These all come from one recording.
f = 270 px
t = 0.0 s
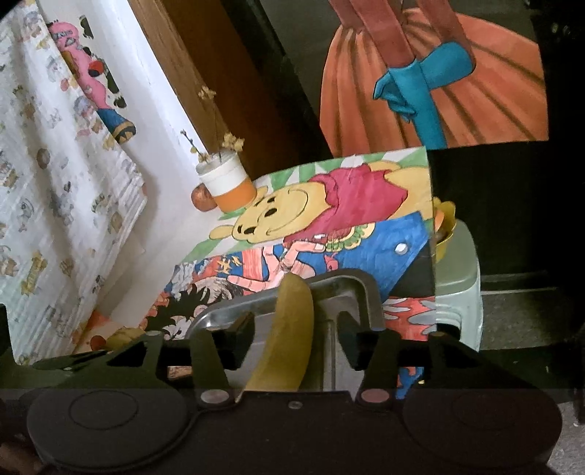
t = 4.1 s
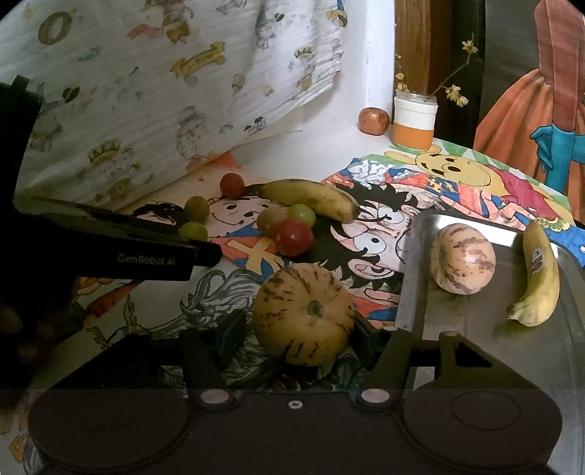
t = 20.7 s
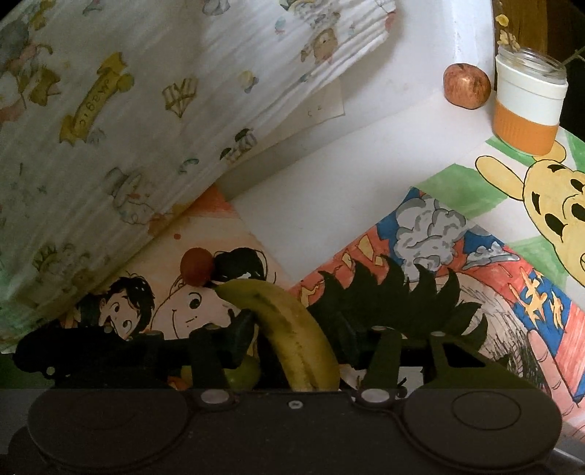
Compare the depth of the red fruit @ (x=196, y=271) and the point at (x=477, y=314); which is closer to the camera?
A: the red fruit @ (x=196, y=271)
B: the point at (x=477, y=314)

B

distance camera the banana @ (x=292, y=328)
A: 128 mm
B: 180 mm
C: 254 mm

A

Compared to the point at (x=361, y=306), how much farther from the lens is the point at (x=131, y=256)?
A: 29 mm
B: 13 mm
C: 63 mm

C

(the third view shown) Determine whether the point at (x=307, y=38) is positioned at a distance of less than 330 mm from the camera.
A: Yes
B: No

A

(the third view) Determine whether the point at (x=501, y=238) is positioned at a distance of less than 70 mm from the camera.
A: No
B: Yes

A

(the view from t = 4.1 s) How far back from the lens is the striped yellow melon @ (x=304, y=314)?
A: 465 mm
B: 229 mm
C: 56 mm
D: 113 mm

D

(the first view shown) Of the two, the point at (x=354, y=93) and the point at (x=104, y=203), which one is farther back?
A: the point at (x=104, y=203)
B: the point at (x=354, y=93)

B

